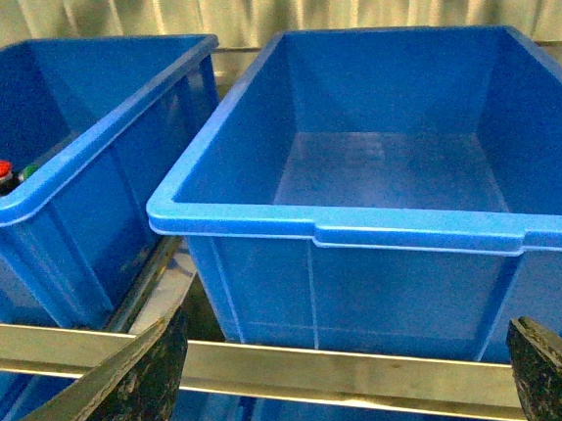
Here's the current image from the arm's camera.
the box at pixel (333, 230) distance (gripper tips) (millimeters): 133
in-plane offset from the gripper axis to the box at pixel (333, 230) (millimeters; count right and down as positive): (4, 41)
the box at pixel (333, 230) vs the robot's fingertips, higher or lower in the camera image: higher
